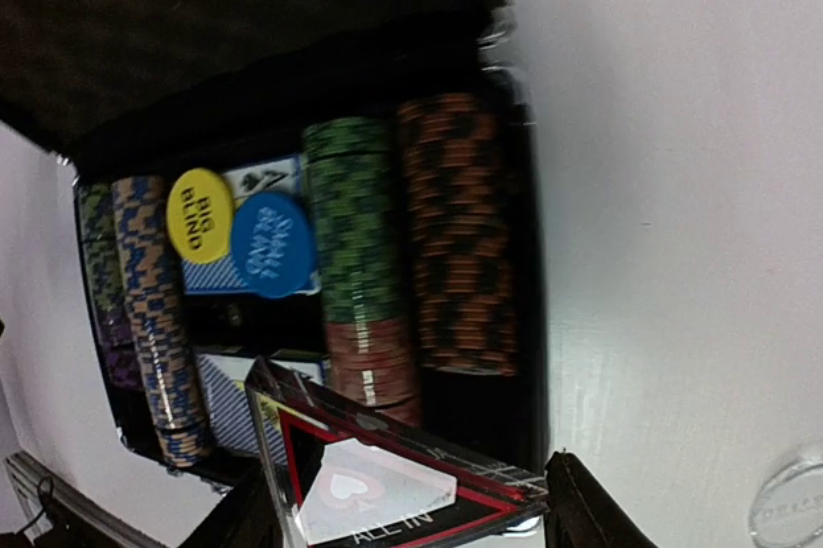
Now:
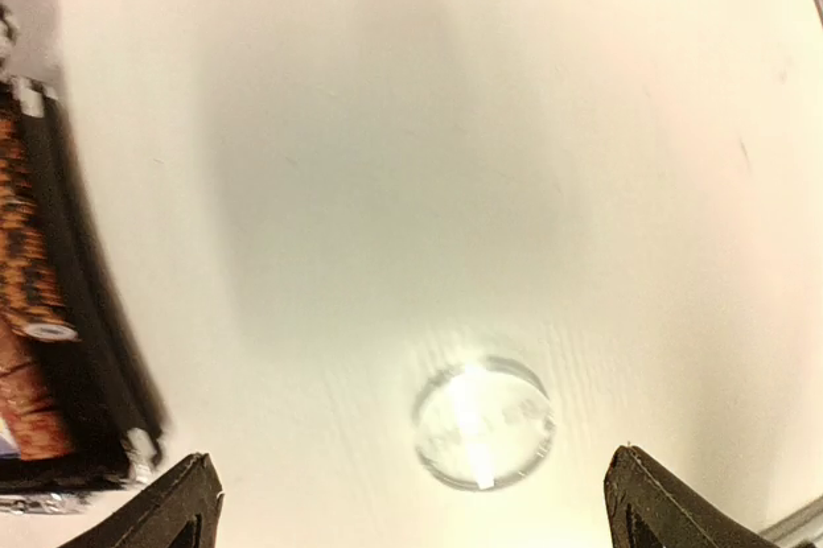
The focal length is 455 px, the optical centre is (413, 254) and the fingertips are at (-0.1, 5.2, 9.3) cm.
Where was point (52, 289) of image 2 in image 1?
[514, 335]
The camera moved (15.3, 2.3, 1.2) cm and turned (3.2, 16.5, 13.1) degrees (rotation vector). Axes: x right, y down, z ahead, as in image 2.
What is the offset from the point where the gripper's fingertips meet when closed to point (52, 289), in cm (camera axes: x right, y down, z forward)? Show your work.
In image 1: (514, 335)
Lens distortion: too large to triangulate
Depth ≈ 16.1 cm
Right of the camera ≈ -16.4 cm
Down from the camera ≈ 1.6 cm
From the fingertips = (right, down, depth) − fingertips = (-16.4, 1.6, 16.1) − (-0.1, 5.2, 9.3) = (-16.3, -3.6, 6.8) cm
Between the fingers? no
